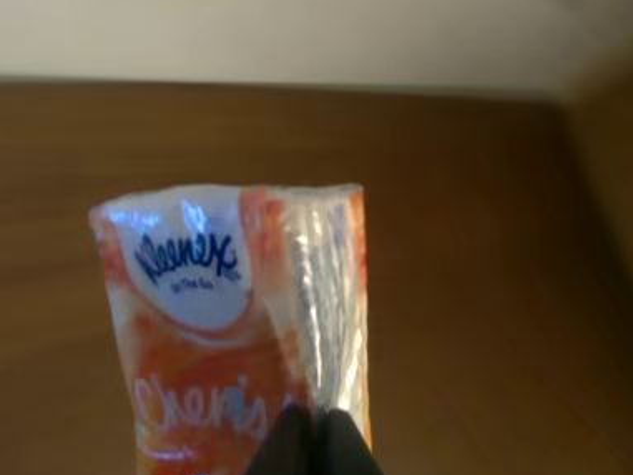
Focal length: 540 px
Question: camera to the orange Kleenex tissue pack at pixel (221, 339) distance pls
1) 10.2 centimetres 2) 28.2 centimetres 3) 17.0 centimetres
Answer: 1

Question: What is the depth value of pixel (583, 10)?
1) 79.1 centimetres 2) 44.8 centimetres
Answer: 2

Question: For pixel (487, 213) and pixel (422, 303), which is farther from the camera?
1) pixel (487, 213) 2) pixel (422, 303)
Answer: 1

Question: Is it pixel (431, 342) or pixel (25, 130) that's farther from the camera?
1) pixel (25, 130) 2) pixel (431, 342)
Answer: 2

